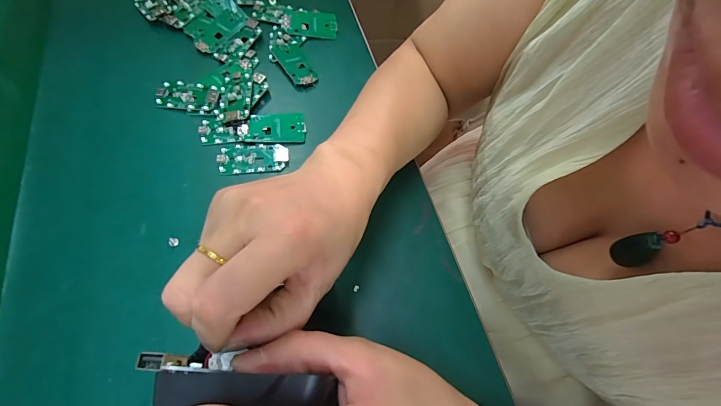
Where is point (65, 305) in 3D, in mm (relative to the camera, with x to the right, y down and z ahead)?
(-220, 76, 260)

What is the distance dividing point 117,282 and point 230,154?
0.139m

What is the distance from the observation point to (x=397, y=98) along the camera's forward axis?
0.886 feet

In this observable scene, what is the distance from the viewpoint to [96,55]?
0.380 m

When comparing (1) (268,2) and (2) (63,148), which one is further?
(1) (268,2)

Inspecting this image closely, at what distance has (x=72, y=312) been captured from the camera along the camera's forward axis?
0.846 feet

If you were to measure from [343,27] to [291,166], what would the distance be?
202mm

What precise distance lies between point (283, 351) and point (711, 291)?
0.574ft

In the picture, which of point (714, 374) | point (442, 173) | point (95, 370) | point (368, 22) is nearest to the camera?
point (714, 374)

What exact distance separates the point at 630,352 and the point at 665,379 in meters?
0.016

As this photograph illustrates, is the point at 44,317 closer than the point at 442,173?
Yes

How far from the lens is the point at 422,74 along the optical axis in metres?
0.291

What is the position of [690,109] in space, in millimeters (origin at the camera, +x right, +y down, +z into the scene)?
(64, -18, 68)

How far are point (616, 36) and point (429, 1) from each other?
0.801 meters

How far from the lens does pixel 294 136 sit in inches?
13.48

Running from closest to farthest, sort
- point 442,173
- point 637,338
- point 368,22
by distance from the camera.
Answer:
point 637,338, point 442,173, point 368,22

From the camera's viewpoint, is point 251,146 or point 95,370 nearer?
point 95,370

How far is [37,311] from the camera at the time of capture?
10.11 inches

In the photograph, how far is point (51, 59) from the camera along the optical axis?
1.237 ft

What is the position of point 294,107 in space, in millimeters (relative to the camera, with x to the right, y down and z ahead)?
(-69, -100, 365)

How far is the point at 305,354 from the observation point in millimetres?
147

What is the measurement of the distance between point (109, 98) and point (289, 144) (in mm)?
190

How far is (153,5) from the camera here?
0.406 metres
